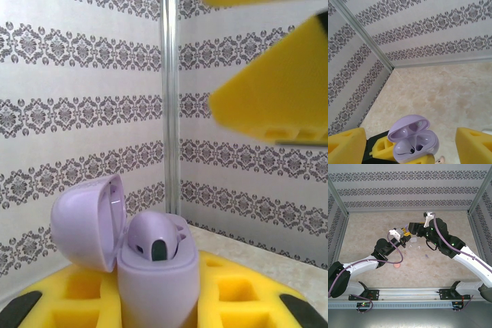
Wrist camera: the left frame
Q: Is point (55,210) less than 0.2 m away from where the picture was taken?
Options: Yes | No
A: Yes
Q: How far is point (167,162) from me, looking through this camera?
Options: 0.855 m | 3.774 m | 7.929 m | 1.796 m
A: 0.855 m
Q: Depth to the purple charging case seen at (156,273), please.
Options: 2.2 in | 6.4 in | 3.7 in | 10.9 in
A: 2.2 in
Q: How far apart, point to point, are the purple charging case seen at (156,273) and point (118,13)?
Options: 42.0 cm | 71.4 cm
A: 71.4 cm
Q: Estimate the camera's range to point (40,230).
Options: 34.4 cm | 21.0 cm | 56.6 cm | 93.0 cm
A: 56.6 cm
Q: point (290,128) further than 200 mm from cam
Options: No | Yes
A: No
